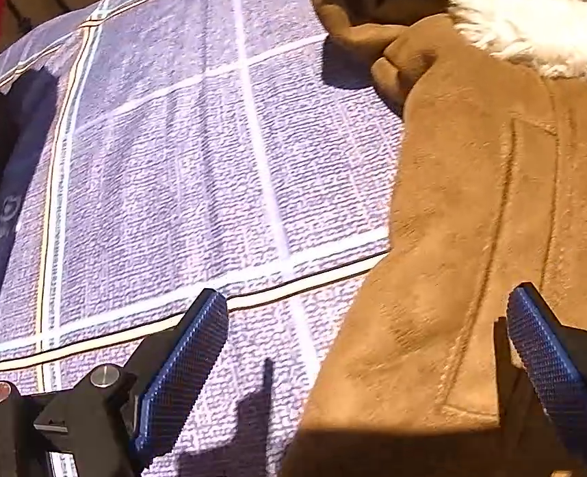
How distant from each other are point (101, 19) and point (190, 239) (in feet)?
0.94

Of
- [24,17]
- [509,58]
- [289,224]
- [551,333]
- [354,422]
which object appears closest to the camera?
[551,333]

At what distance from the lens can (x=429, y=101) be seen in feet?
0.47

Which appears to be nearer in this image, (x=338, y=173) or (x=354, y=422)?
(x=354, y=422)

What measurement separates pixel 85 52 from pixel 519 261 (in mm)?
379

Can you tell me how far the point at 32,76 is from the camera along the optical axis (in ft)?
1.11

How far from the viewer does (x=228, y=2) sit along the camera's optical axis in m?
0.30

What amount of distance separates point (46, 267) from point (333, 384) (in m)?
0.20

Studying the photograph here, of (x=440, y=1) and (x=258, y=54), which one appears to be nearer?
(x=440, y=1)

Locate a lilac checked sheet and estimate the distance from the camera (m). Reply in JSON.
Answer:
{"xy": [206, 139], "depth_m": 0.238}

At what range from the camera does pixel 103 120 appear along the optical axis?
0.27m

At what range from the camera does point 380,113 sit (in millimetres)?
216

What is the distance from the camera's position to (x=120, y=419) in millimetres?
73

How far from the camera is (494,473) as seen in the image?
0.11 metres

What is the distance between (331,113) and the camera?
22.4cm

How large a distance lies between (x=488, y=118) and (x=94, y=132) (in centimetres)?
25.7

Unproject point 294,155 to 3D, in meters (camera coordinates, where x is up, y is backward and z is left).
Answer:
(0.043, -0.217, 0.000)

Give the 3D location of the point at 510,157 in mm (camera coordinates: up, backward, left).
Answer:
(27, -128, -74)
